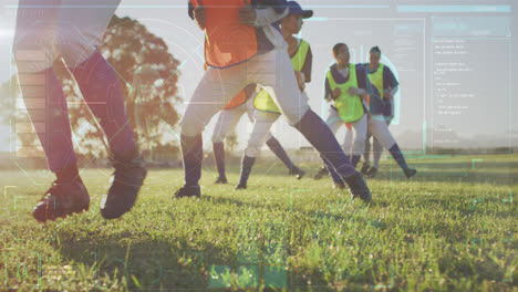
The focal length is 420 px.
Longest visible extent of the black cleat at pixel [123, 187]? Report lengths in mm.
Judging from the image, the black cleat at pixel [123, 187] is about 281 mm long.

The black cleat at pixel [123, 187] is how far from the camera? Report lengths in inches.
The camera sees the black cleat at pixel [123, 187] at a depth of 66.1 in.

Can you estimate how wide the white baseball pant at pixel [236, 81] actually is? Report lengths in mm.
The breadth of the white baseball pant at pixel [236, 81] is about 366 mm.

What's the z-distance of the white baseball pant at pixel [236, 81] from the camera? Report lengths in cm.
From the lens, the white baseball pant at pixel [236, 81] is about 192.4 cm away.

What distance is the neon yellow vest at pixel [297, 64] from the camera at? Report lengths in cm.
The neon yellow vest at pixel [297, 64] sits 292.6 cm from the camera.

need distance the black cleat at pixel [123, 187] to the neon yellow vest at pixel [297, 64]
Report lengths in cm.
The actual distance between the black cleat at pixel [123, 187] and the neon yellow vest at pixel [297, 64] is close to 166.6 cm.

